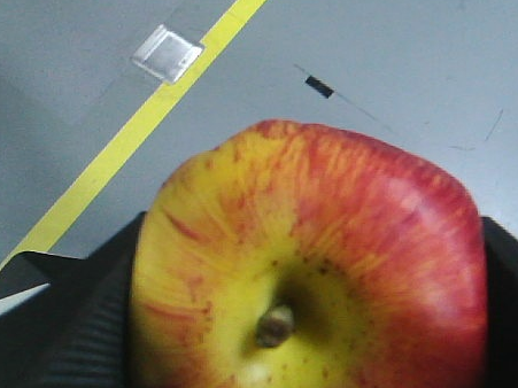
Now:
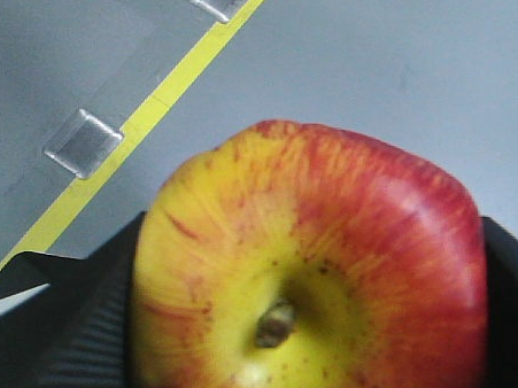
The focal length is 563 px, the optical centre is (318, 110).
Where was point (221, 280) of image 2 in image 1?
moved
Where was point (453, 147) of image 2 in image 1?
[512, 59]
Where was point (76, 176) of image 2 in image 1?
[163, 81]
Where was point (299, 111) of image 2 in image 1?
[366, 27]
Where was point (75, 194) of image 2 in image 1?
[163, 97]
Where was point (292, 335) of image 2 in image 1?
moved
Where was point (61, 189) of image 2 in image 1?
[150, 92]
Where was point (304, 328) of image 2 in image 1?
moved
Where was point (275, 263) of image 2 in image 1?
moved
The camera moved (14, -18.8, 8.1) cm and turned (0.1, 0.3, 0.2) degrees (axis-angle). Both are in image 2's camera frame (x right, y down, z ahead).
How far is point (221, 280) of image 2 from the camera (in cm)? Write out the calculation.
In image 1: it moved, so can't triangulate
Depth by eye ≈ 9.4 cm
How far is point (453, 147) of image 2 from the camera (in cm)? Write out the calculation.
In image 1: (512, 59)
Lens distortion: small
With the camera's turn undone = (512, 59) rotated by (-0.1, -0.3, -0.2) degrees = (509, 59)
Disparity in y = 59 - 147 = -88 px
Pixels from centre = 59 - 110 = -51 px
Depth = (focal length * move down - pixels from centre * move ahead) / disparity = (563 * (-18.8) - (-51) * 8.1) / (-88) = (-10584.4 - (-413.1)) / (-88) = -10171.3 / (-88) = 115.6 cm
